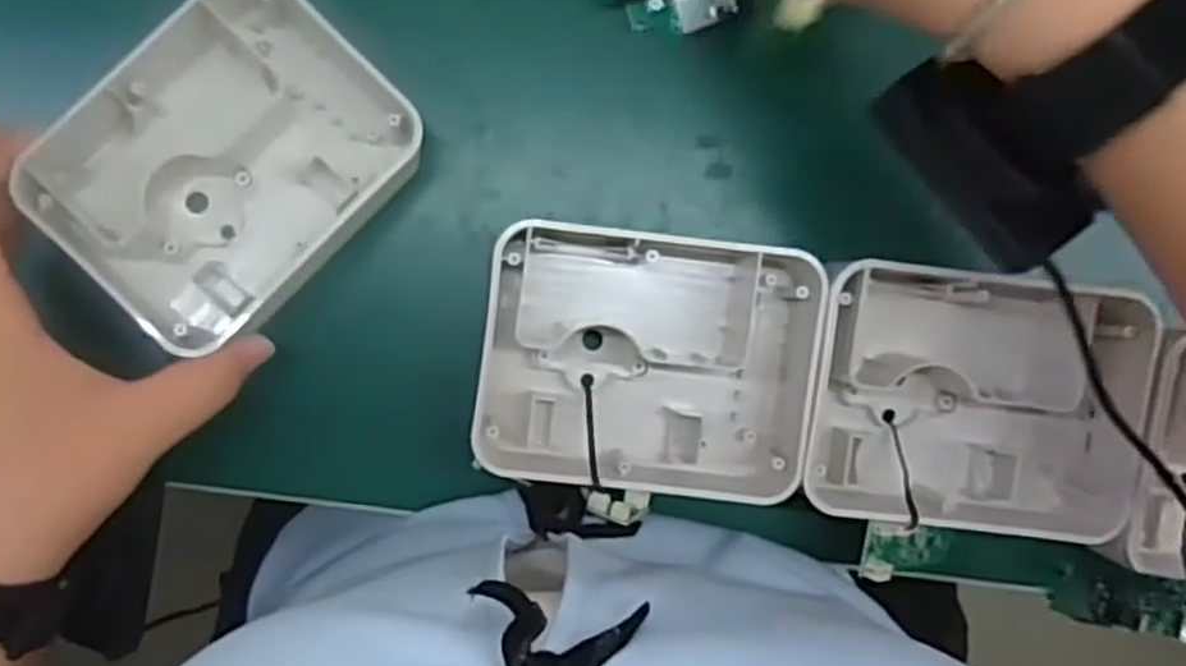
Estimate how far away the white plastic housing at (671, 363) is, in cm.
37.2
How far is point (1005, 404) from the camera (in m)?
0.350
